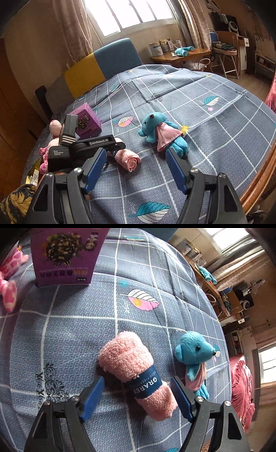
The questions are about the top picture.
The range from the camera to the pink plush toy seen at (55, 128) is 15 inches.
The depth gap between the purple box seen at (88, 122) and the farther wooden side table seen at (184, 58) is 13 inches.
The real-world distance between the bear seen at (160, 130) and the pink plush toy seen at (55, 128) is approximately 17 inches.
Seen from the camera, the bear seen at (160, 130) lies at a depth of 10 inches.
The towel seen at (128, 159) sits 9 inches from the camera.
